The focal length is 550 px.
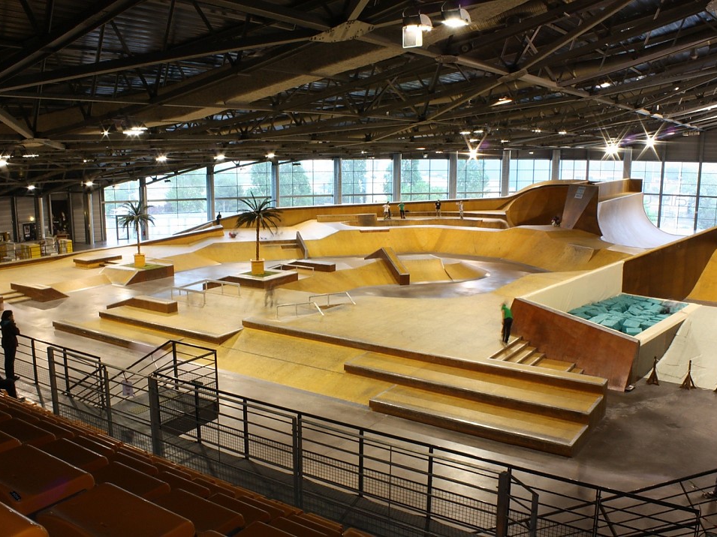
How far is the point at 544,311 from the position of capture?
12.0 m

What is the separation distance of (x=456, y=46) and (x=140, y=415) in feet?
30.1

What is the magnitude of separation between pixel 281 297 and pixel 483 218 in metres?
15.4

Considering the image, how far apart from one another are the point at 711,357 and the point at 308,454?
10260 mm

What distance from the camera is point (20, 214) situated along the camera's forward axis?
3632 centimetres

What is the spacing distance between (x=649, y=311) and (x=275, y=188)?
1245 inches

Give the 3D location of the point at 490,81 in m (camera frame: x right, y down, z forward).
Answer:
(3.38, -4.78, 14.09)

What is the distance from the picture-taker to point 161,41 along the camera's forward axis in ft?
32.0

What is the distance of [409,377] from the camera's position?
32.7 feet

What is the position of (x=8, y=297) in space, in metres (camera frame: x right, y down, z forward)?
(-10.37, 0.86, 16.65)

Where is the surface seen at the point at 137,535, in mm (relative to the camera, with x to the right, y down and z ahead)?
(-854, 1034, 2164)

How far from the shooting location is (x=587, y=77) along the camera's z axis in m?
15.5

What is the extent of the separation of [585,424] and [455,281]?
10852mm

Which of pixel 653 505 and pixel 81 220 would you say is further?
pixel 81 220

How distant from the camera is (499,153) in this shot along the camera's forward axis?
46.1 m

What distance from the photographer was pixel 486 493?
667 cm

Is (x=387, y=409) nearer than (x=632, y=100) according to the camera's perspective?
Yes

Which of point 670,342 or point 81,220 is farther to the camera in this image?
point 81,220

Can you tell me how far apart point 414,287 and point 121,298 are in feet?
30.4

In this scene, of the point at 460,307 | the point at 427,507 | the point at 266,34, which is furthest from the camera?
the point at 460,307

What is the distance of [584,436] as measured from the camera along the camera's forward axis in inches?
325

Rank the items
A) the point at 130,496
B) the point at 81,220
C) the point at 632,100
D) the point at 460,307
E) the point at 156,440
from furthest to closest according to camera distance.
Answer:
the point at 81,220
the point at 632,100
the point at 460,307
the point at 156,440
the point at 130,496

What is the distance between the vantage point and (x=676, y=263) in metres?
18.8
